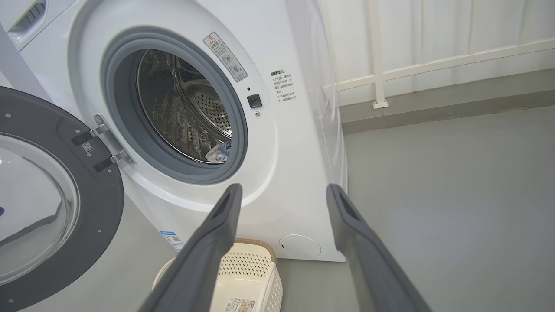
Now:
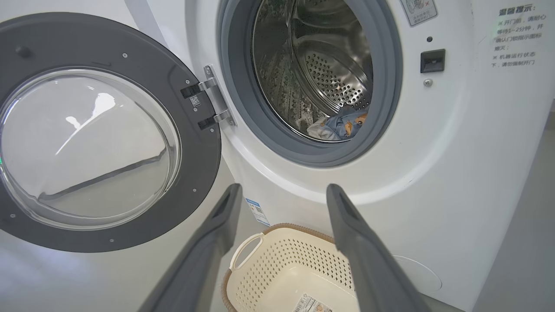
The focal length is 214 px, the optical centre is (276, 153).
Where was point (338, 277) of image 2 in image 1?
[255, 272]
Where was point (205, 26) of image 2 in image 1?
[90, 83]
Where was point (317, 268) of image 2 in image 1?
[237, 272]
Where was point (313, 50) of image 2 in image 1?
[200, 91]
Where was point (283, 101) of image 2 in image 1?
[181, 136]
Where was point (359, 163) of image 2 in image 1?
[240, 173]
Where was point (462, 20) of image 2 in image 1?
[259, 78]
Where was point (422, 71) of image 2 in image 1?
[251, 107]
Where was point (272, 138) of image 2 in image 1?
[171, 167]
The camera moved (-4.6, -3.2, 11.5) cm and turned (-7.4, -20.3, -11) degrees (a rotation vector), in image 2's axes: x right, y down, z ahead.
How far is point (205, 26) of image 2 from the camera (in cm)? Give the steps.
Same point in image 1: (90, 83)
Lens distortion: too large to triangulate
Estimated depth ~ 32.9 cm
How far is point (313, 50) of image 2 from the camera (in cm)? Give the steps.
Same point in image 1: (200, 91)
Lens distortion: small
Corrected for the turn = (200, 91) rotated by (7.4, 20.3, 11) degrees = (292, 57)
Disparity in x = 292 - 313 = -21 px
Pixels from centre = 292 - 276 = 16 px
Depth = (focal length * move right - pixels from centre * move ahead) / disparity = (214 * (-4.6) - 16 * 11.5) / (-21) = (-984.4 - 184) / (-21) = -1168.4 / (-21) = 55.6 cm
